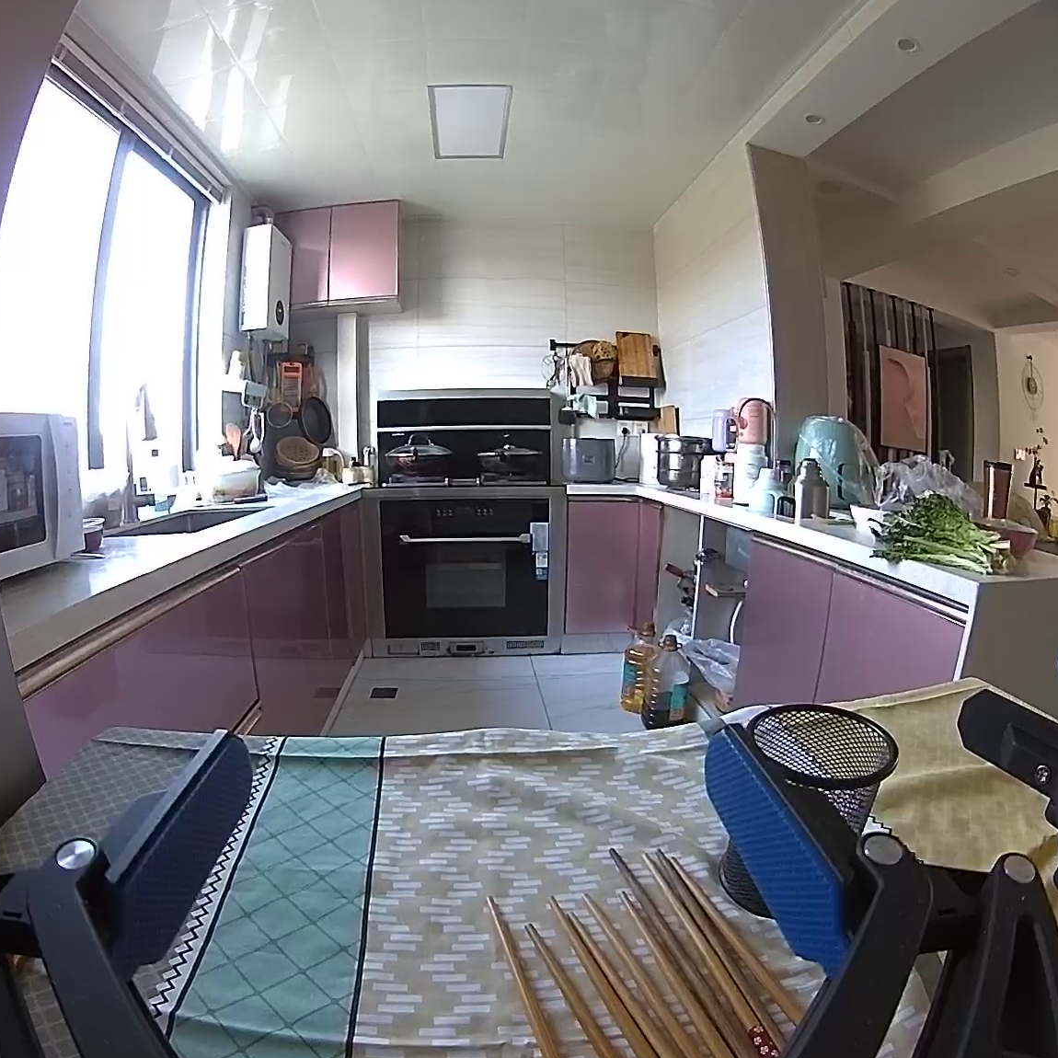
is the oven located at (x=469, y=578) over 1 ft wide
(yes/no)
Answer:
Yes.
